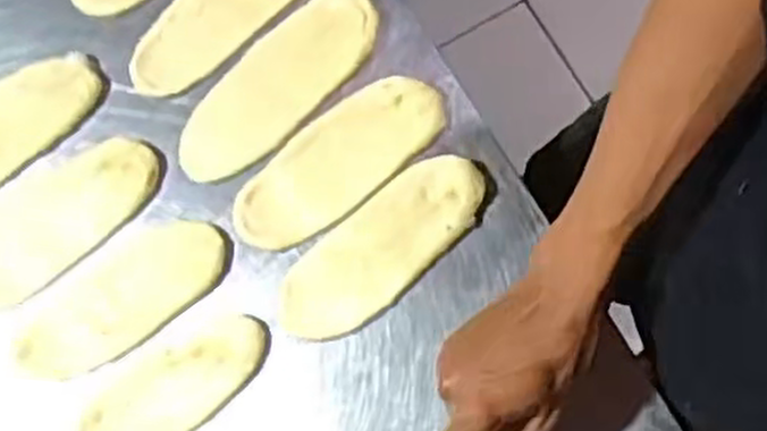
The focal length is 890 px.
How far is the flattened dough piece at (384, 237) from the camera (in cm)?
60.9
